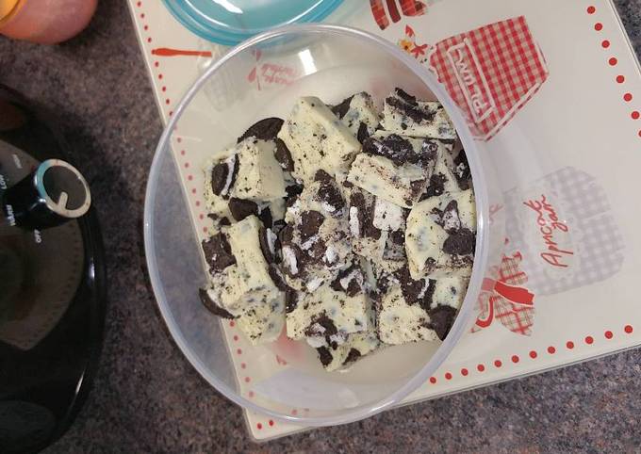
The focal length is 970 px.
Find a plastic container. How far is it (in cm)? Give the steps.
Location: (187, 222)
Edges: (283, 30), (297, 423)
Size in pixels = sqrt((297 - 283)**2 + (423 - 30)**2) = 393 px
Actual size ~ 19.4 cm
Depth = focal length * actual size / size in pixels = 970 * 19.4 / 393 = 47.9 cm
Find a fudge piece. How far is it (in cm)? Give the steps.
Location: (316, 235)
Edges: (306, 290), (326, 172)
Size in pixels = sqrt((326 - 306)**2 + (290 - 172)**2) = 120 px
Actual size ~ 5.4 cm
Depth = focal length * actual size / size in pixels = 970 * 5.4 / 120 = 43.6 cm
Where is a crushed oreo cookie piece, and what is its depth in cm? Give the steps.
Location: (263, 129)
Edges: (237, 141), (284, 121)
Size in pixels = sqrt((284 - 237)**2 + (141 - 121)**2) = 51 px
Actual size ~ 2.5 cm
Depth = focal length * actual size / size in pixels = 970 * 2.5 / 51 = 47.5 cm
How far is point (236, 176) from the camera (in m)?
0.456
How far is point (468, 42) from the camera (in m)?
0.450
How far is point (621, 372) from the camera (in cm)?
44.4
